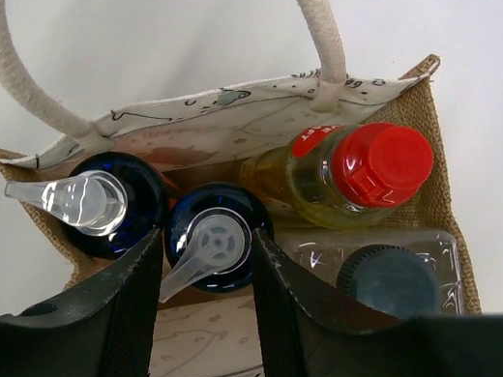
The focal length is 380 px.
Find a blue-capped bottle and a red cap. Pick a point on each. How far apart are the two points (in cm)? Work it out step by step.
Blue-capped bottle: pixel (110, 203), depth ≈ 14.9 cm
Red cap: pixel (381, 162), depth ≈ 11.9 cm
Offset across the image ≈ 9.4 cm
Depth offset = 14.9 - 11.9 = 3.0 cm
Distance = sqrt(offset across the image^2 + depth offset^2) = sqrt(9.4^2 + 3.0^2) = 9.9 cm
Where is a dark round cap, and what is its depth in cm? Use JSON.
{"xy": [385, 276], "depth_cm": 13.8}
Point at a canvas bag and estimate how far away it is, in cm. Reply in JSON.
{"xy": [207, 361], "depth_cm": 20.0}
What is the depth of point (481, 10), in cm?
33.4
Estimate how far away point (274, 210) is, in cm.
18.9
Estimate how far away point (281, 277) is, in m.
0.095
